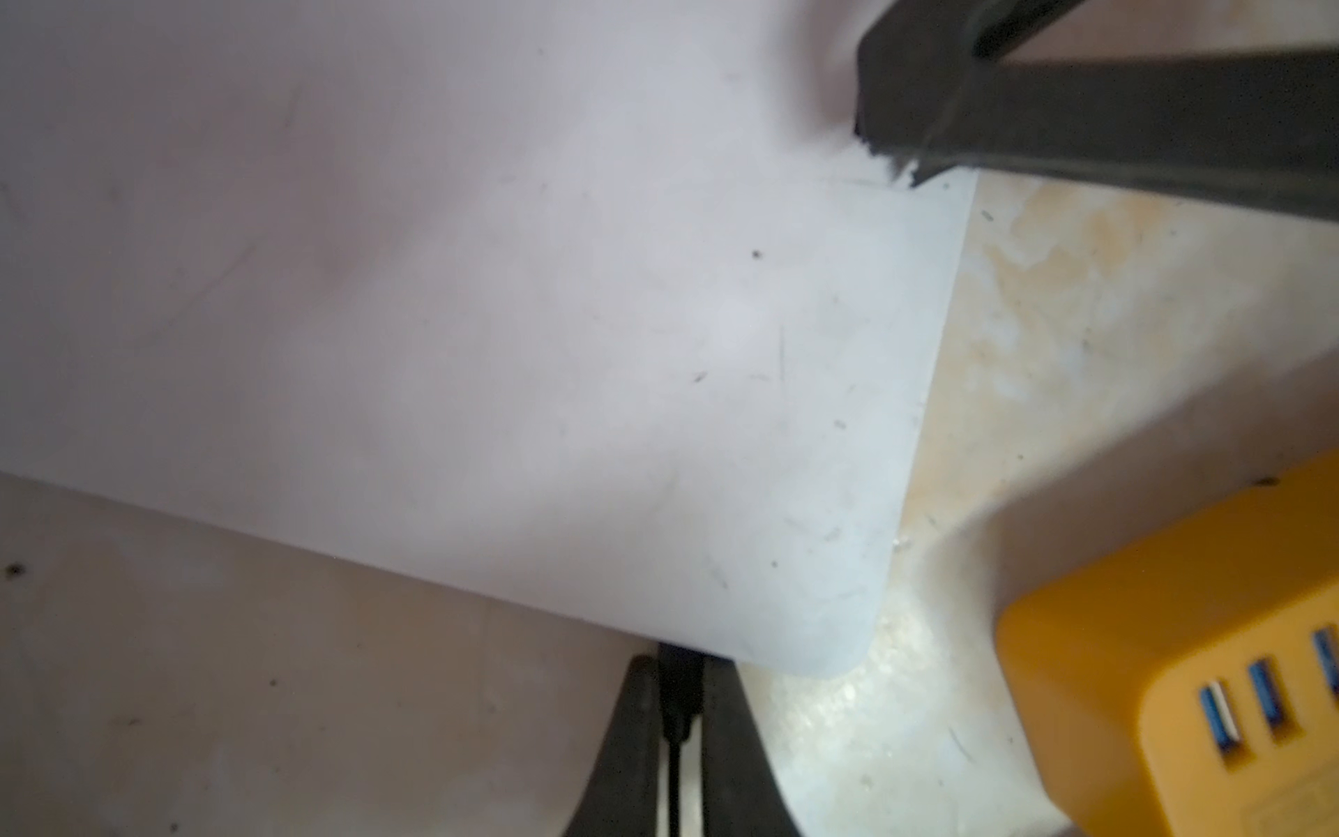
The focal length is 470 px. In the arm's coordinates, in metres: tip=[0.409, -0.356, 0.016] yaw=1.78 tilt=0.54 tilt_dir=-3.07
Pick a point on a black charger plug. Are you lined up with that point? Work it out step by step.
Black charger plug: pixel (679, 681)
Spot straight below the gripper: (674, 678)
Offset right in the picture ~ 0.001 m
Offset up in the picture ~ 0.002 m
Picture right, in the arm's axes = (cos(yaw), sin(yaw)) = (cos(1.78), sin(1.78)) = (-0.208, 0.978)
Picture up, in the arm's axes = (-sin(yaw), cos(yaw)) = (-0.978, -0.208)
Move = offset right * picture right + offset up * picture up = 0.001 * (-0.208, 0.978) + 0.002 * (-0.978, -0.208) = (-0.002, 0.001) m
New position = tip + move = (0.409, -0.356) + (-0.002, 0.001) = (0.407, -0.355) m
Distance to move = sqrt((-0.002)**2 + 0.001**2) = 0.002 m
Lined up (within 0.02 m)? 0.002 < 0.02, so yes
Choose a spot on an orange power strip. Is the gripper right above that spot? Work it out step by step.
Orange power strip: pixel (1174, 651)
Spot straight below the gripper: (674, 678)
Offset right in the picture ~ 0.082 m
Offset up in the picture ~ 0.011 m
Picture right, in the arm's axes = (cos(yaw), sin(yaw)) = (cos(1.78), sin(1.78)) = (-0.208, 0.978)
Picture up, in the arm's axes = (-sin(yaw), cos(yaw)) = (-0.978, -0.208)
Move = offset right * picture right + offset up * picture up = 0.082 * (-0.208, 0.978) + 0.011 * (-0.978, -0.208) = (-0.028, 0.078) m
New position = tip + move = (0.409, -0.356) + (-0.028, 0.078) = (0.381, -0.278) m
Distance to move = sqrt((-0.028)**2 + 0.078**2) = 0.083 m
Lined up (within 0.02 m)? 0.083 >= 0.02, so no
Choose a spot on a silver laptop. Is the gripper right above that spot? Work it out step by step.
Silver laptop: pixel (508, 326)
Spot straight below the gripper: (674, 678)
Offset right in the picture ~ -0.030 m
Offset up in the picture ~ 0.064 m
Picture right, in the arm's axes = (cos(yaw), sin(yaw)) = (cos(1.78), sin(1.78)) = (-0.208, 0.978)
Picture up, in the arm's axes = (-sin(yaw), cos(yaw)) = (-0.978, -0.208)
Move = offset right * picture right + offset up * picture up = -0.030 * (-0.208, 0.978) + 0.064 * (-0.978, -0.208) = (-0.056, -0.043) m
New position = tip + move = (0.409, -0.356) + (-0.056, -0.043) = (0.353, -0.399) m
Distance to move = sqrt((-0.056)**2 + (-0.043)**2) = 0.071 m
Lined up (within 0.02 m)? 0.071 >= 0.02, so no
